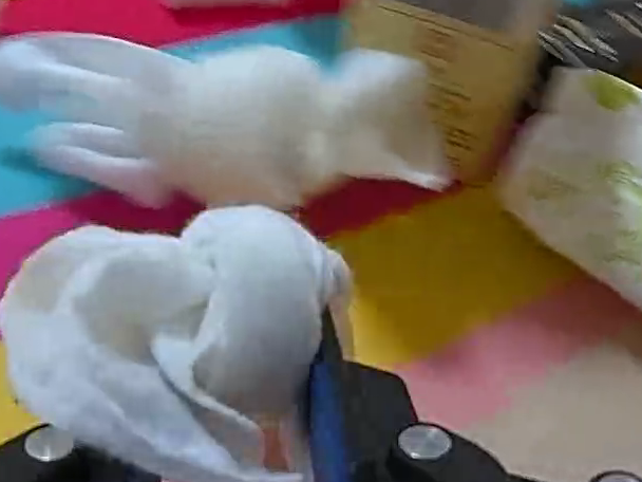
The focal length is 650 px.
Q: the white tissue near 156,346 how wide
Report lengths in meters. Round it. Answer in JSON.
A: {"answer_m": 0.05}
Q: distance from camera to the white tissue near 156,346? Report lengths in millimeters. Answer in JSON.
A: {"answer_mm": 88}
